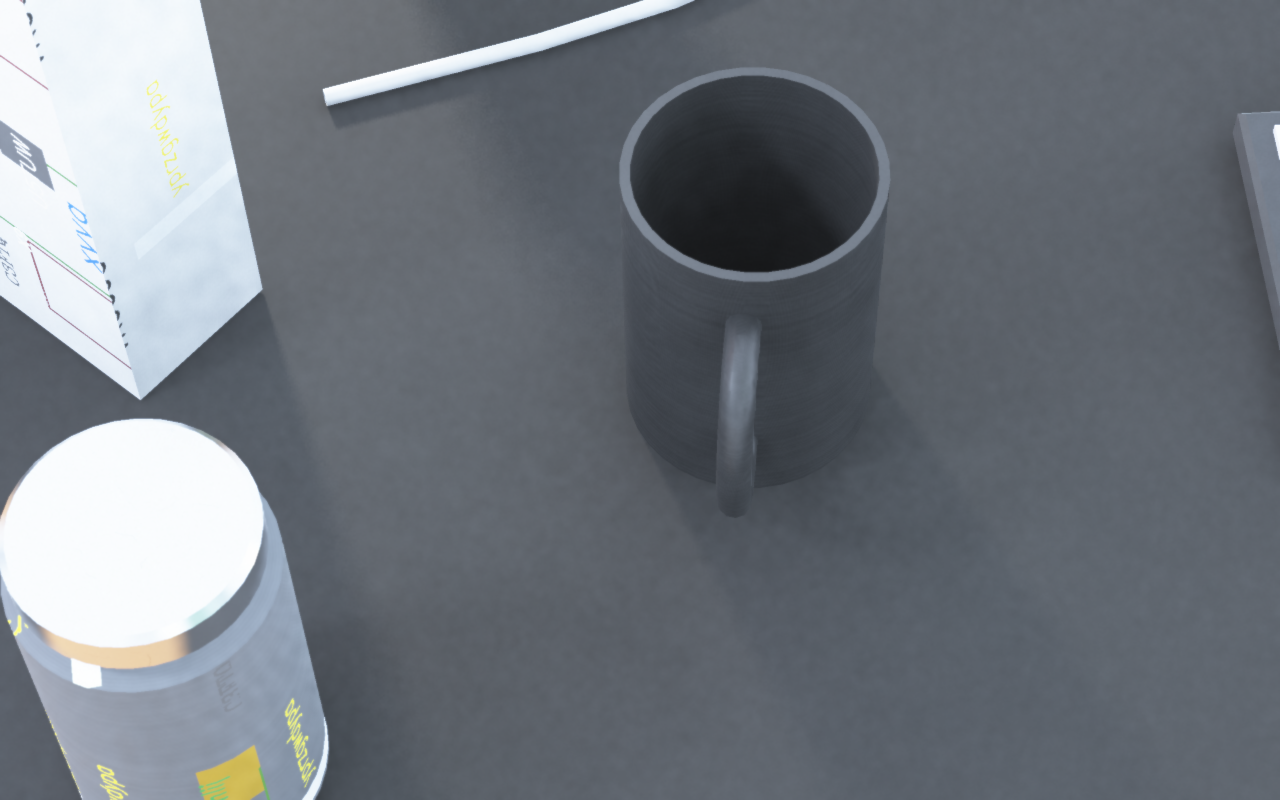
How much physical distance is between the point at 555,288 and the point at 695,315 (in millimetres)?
119

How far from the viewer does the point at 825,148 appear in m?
0.81

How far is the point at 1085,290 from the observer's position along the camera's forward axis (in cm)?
88.6

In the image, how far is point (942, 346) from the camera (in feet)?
2.87

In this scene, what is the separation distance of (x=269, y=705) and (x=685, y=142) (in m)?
0.21

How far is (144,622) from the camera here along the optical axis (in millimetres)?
675

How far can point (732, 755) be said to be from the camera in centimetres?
79.9

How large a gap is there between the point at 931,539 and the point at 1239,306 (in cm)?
13.1

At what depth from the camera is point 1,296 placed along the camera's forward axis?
2.924 ft

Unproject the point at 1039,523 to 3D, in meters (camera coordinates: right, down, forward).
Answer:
(0.119, 0.037, 0.840)

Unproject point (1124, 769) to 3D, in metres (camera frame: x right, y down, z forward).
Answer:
(0.137, 0.104, 0.795)

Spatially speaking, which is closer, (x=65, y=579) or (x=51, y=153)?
(x=65, y=579)

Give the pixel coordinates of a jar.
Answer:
(161, 619)

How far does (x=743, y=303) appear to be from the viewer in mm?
768

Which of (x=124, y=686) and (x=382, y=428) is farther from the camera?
(x=382, y=428)

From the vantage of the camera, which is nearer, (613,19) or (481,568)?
(481,568)

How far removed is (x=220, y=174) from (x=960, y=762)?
0.905 ft

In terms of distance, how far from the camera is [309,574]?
83.4cm
